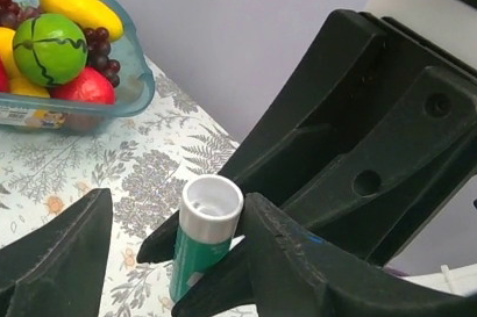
the glue stick, width
Around 1.8 cm, I'd say.
